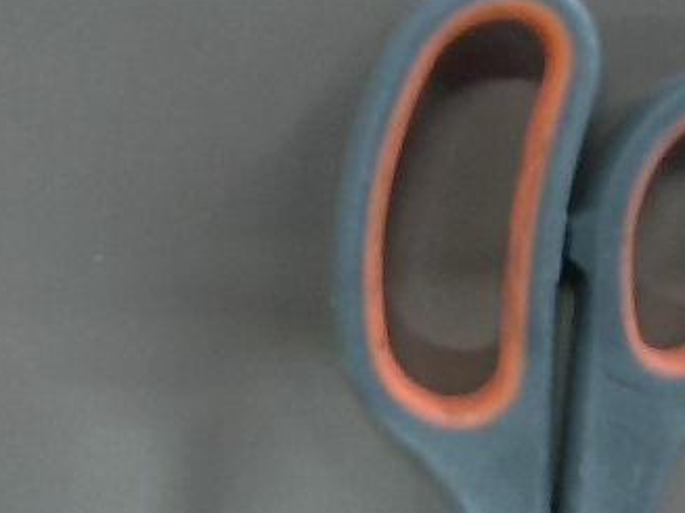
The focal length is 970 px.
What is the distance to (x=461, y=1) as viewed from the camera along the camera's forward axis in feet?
0.49

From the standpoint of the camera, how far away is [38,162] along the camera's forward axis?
15.5 centimetres

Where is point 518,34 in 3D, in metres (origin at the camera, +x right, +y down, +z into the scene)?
(0.028, -0.035, 0.151)

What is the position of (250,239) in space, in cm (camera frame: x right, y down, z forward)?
(-1.5, -0.3, 15.6)

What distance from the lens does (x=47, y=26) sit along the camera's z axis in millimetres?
152

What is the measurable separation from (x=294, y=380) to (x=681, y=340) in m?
0.06

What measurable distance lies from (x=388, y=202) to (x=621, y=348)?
43mm

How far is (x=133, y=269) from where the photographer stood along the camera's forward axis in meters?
0.16

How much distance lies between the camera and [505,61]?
152 millimetres

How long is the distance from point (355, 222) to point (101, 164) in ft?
0.14

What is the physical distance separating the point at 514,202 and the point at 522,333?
0.84 inches

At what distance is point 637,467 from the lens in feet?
0.50

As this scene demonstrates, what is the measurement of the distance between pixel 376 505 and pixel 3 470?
0.200 ft

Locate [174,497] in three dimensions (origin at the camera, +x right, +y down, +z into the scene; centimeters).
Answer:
(-2.7, 3.9, 16.2)

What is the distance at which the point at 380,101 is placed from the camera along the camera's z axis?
15.2cm

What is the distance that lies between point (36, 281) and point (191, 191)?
2.9cm

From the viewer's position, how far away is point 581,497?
15.3cm

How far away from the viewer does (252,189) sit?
0.508ft
